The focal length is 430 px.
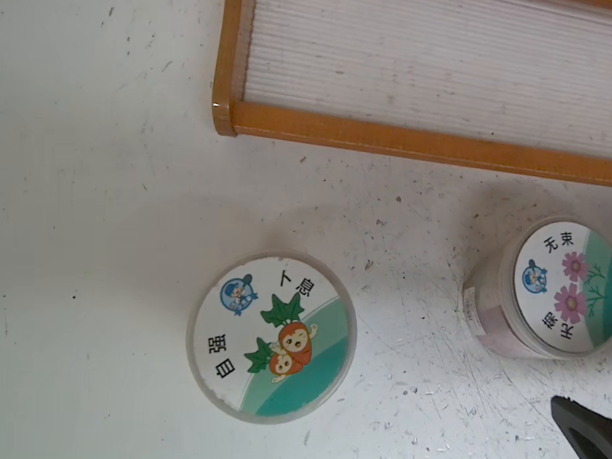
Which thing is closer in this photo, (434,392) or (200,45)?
(434,392)

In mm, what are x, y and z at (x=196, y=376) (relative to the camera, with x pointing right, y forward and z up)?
(-49, 224, -68)

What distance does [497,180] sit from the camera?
1.095 feet

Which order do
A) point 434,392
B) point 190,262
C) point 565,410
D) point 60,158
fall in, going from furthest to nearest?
point 60,158 > point 190,262 > point 434,392 > point 565,410

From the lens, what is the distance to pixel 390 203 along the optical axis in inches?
13.08

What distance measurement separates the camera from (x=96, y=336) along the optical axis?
12.48 inches

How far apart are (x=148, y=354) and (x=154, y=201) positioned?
0.098 metres

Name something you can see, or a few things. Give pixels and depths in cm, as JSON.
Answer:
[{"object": "flower-lid container", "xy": [565, 286], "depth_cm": 22.4}, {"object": "carrot-lid container", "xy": [271, 338], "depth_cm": 22.7}]

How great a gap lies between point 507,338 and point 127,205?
0.271 metres

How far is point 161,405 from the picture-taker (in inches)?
11.97

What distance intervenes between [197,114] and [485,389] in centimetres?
28.8

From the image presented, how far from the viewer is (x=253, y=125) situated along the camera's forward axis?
33.5 cm

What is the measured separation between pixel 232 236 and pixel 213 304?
0.102 meters

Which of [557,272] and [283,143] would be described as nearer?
[557,272]

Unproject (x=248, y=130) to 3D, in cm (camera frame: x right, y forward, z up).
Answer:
(-3.6, 33.8, 6.6)

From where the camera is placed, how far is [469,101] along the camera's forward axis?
1.154 feet

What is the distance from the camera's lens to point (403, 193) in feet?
1.096

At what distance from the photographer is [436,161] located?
0.336m
